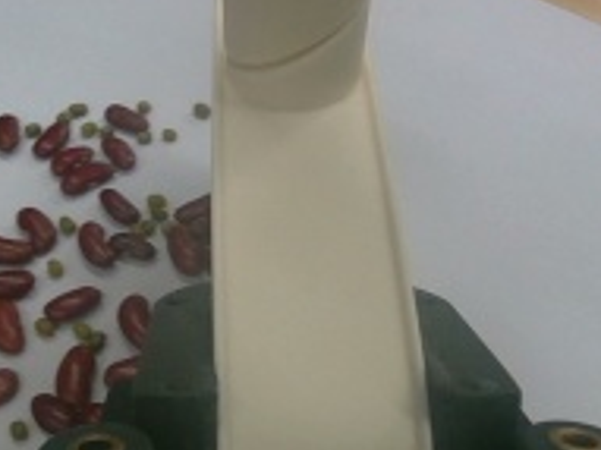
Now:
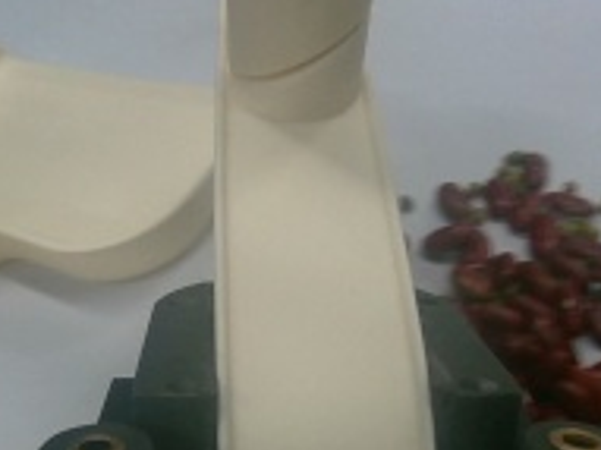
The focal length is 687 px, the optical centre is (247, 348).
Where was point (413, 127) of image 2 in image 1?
[5, 58]
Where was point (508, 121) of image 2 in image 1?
[89, 75]
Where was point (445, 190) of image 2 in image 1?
[3, 121]
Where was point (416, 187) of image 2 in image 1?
out of view
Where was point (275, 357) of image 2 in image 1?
moved
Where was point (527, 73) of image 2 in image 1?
[124, 38]
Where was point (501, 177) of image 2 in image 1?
[60, 123]
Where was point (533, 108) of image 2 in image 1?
[115, 70]
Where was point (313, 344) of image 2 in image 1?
moved
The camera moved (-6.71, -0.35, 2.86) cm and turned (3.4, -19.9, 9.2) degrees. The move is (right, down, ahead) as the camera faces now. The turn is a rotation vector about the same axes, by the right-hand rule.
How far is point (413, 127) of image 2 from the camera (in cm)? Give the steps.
Same point in image 1: (5, 58)
Lens distortion: small
Without the rotation = (5, 58) rotated by (-3.4, 19.9, -9.2) degrees = (219, 142)
Disparity in x = 219 - 413 = -194 px
Pixels from centre = 219 - 247 = -28 px
Depth = (focal length * move right - pixels from centre * move ahead) / disparity = (687 * (-6.71) - (-28) * 2.86) / (-194) = (-4609.77 - (-80.08)) / (-194) = -4529.69 / (-194) = 23.3 cm
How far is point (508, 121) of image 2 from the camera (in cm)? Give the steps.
Same point in image 1: (89, 75)
Lens distortion: small
Without the rotation = (89, 75) rotated by (-3.4, 19.9, -9.2) degrees = (294, 137)
Disparity in x = 294 - 508 = -214 px
Pixels from centre = 294 - 247 = 47 px
Depth = (focal length * move right - pixels from centre * move ahead) / disparity = (687 * (-6.71) - 47 * 2.86) / (-214) = (-4609.77 - 134.42) / (-214) = -4744.19 / (-214) = 22.2 cm
